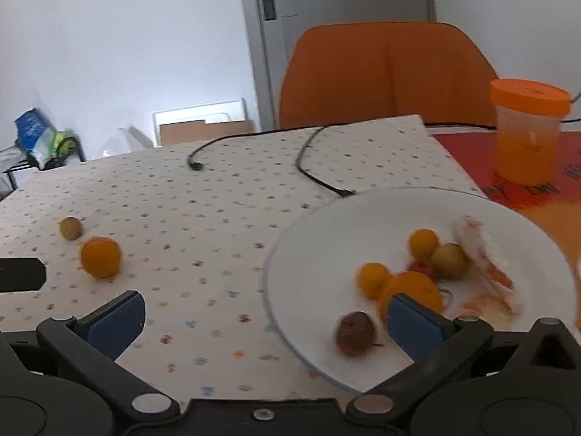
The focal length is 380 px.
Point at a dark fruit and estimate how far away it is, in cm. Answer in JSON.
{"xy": [355, 327], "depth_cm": 19.6}
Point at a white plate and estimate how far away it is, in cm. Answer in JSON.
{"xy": [304, 275], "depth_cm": 24.6}
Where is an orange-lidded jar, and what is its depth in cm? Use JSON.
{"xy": [529, 131], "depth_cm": 32.1}
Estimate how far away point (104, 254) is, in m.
0.299
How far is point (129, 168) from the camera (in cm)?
54.3
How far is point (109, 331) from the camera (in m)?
0.100
